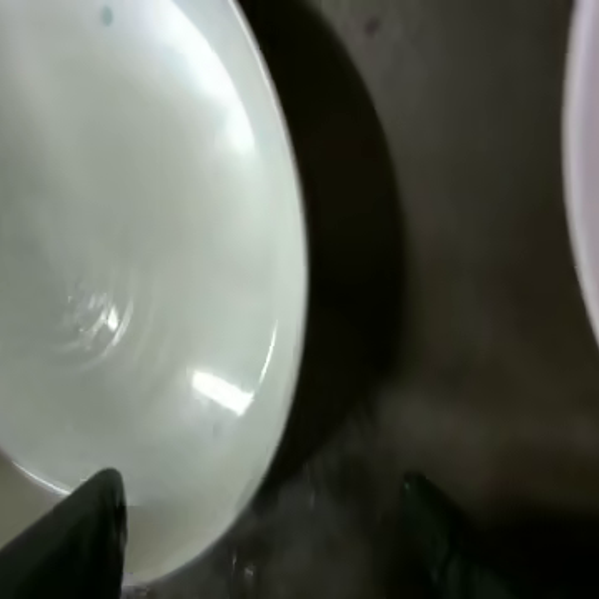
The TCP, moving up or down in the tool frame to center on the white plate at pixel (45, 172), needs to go 0.040 meters up.
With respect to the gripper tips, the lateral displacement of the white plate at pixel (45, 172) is 0.062 meters left.
